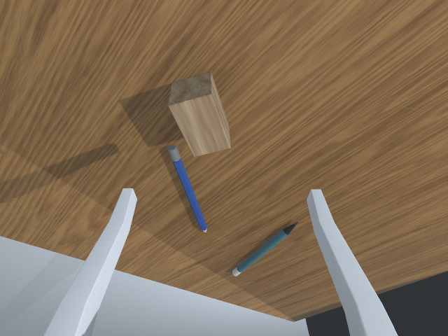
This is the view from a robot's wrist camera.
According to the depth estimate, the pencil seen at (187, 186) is 26.9 cm from the camera.
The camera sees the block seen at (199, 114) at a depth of 18.5 cm.
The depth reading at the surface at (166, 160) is 25.6 cm.
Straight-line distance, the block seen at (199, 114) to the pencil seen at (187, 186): 10.1 cm.
